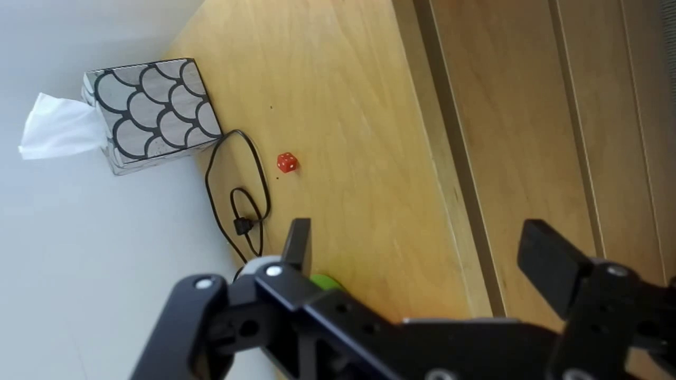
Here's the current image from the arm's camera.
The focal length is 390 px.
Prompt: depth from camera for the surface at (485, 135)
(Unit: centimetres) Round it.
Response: Somewhere near 33 centimetres.

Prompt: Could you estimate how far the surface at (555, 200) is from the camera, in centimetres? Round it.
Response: Somewhere near 41 centimetres.

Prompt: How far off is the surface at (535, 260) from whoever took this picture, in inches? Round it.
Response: 6 inches, roughly.

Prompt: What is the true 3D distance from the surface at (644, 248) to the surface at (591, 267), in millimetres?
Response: approx 615 millimetres

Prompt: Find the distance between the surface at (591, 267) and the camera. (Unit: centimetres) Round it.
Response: The surface at (591, 267) sits about 12 centimetres away.

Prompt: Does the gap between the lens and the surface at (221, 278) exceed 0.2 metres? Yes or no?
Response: no

